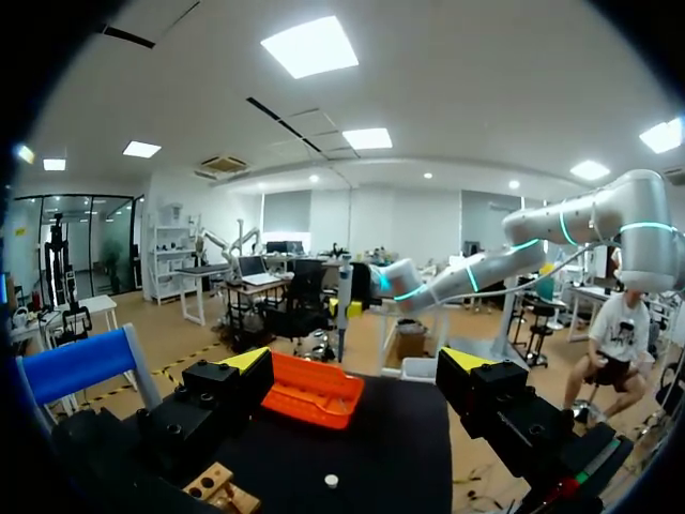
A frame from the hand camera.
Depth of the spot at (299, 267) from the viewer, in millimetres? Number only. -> 4331
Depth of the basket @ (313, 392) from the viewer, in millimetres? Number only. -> 554
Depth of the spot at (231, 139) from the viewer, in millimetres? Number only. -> 2508
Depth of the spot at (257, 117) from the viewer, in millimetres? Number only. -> 2042
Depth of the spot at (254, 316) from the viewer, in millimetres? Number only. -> 2451
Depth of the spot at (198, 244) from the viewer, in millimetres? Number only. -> 2378
